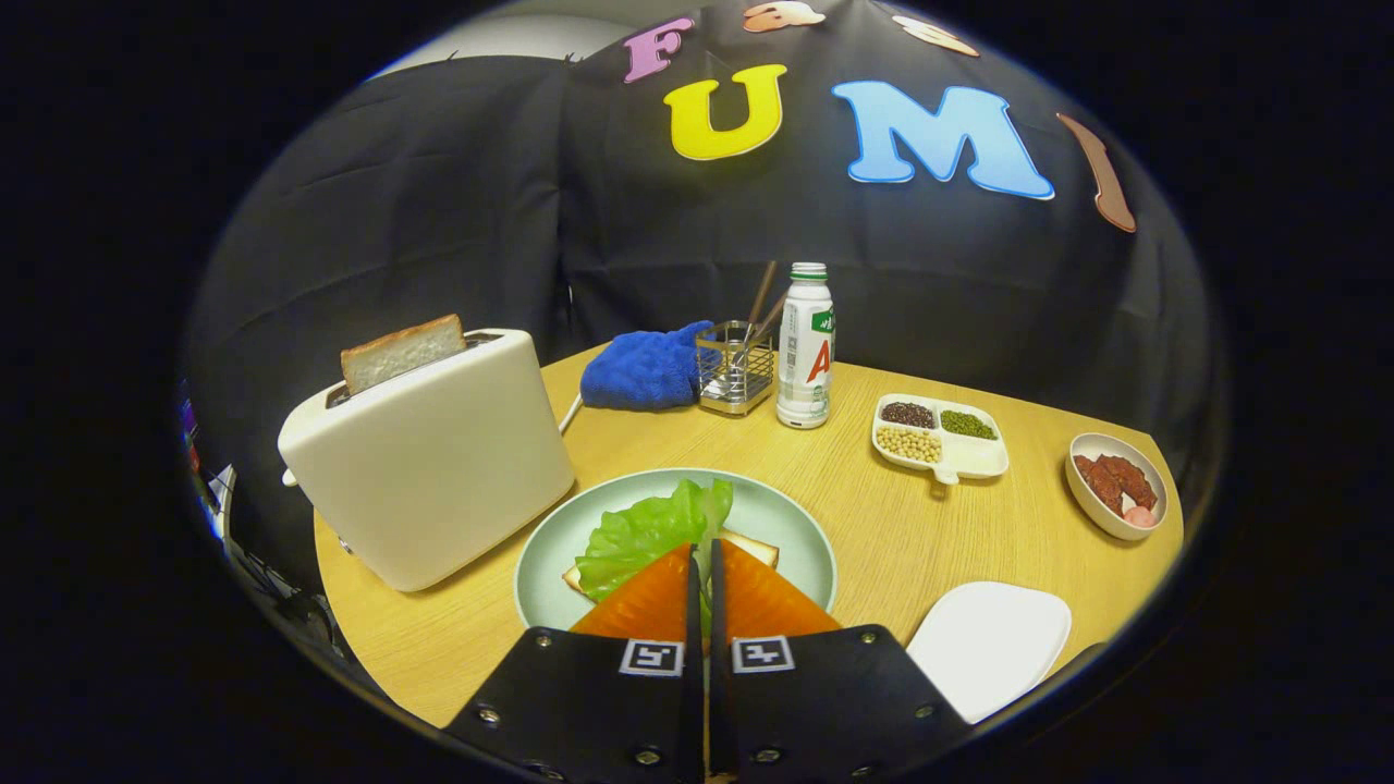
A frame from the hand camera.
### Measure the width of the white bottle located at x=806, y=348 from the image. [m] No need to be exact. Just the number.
0.06

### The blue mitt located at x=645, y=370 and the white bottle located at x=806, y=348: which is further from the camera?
blue mitt

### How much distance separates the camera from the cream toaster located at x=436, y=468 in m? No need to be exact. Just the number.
0.18

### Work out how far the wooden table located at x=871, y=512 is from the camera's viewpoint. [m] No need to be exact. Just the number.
0.27

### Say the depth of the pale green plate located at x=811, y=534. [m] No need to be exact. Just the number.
0.22

